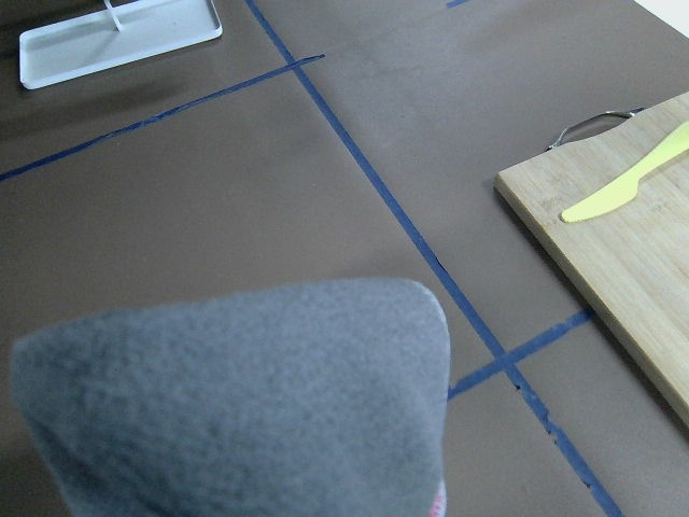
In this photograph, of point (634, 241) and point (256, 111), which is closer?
point (634, 241)

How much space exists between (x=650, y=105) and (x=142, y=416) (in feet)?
1.849

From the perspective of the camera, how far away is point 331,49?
58.4 centimetres

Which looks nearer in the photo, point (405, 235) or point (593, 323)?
point (593, 323)

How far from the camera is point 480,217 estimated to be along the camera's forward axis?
0.451m

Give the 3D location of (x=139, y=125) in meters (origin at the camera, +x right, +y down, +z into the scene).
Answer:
(-0.224, -0.143, 0.540)

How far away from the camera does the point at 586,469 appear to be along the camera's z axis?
1.116 feet

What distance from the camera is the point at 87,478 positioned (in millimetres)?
122

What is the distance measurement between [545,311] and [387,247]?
140 millimetres

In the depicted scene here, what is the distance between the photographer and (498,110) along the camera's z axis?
516mm

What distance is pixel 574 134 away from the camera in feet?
1.615

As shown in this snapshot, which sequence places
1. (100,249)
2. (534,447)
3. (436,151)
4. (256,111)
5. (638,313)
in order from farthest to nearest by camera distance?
(256,111)
(436,151)
(100,249)
(638,313)
(534,447)

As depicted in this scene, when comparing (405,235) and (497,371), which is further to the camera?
(405,235)

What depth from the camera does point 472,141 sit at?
19.57 inches

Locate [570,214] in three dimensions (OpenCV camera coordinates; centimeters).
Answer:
(19.1, -3.6, 42.3)

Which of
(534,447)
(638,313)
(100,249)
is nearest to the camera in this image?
(534,447)

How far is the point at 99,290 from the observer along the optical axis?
43.6cm

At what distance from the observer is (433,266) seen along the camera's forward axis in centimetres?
42.8

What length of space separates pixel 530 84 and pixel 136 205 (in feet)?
1.396

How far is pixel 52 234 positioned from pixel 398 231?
32.7cm

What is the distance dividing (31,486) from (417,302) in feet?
1.135

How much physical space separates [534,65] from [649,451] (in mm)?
403

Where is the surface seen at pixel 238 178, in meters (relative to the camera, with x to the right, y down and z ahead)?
(-0.106, -0.078, 0.491)
